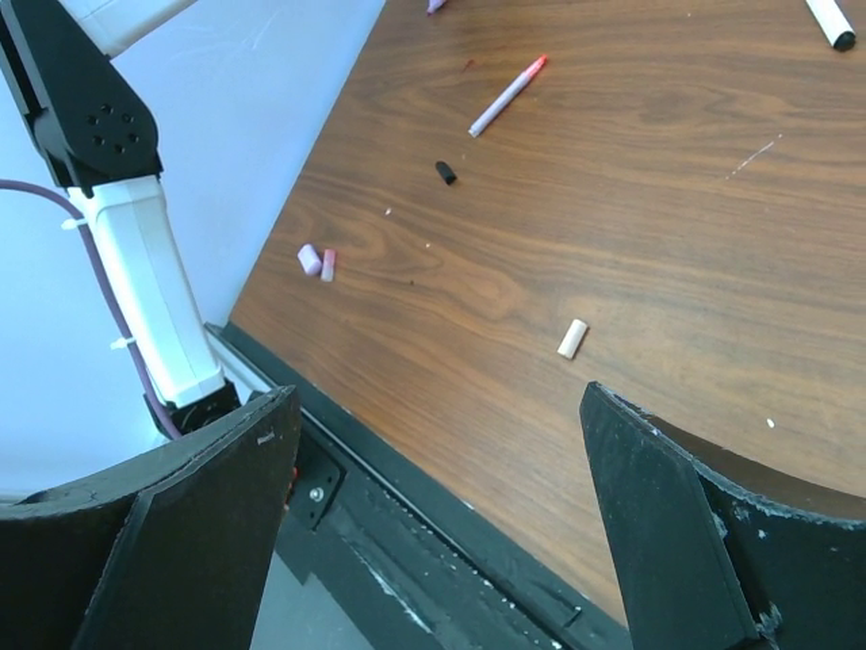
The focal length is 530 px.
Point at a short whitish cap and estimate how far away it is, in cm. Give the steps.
Position in the image: (574, 339)
Edge pixels: (564, 356), (582, 321)
Size in pixels = √((582 - 564)² + (356 - 321)²) = 39 px
Real size ≈ 3.1 cm
Depth = focal length · real size / size in pixels = 530 · 3.1 / 39 = 42.1 cm
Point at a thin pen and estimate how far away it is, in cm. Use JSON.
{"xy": [509, 95], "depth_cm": 54.0}
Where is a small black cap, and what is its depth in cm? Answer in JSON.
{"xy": [444, 172], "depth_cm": 56.5}
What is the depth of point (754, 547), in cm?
6.8
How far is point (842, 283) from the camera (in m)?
0.327
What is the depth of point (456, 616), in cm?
41.2
